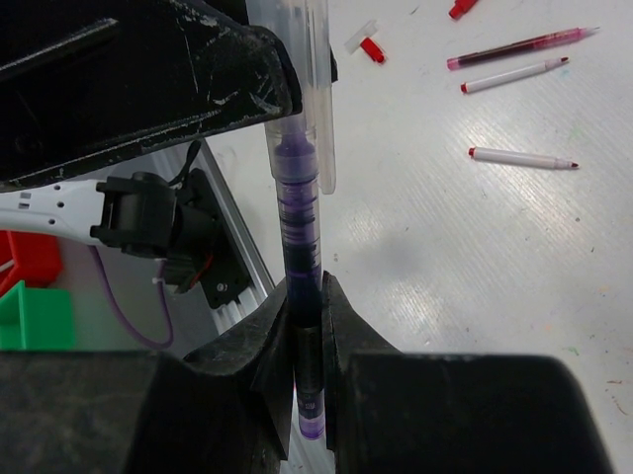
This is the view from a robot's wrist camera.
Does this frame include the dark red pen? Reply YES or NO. YES
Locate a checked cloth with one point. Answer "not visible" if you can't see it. not visible
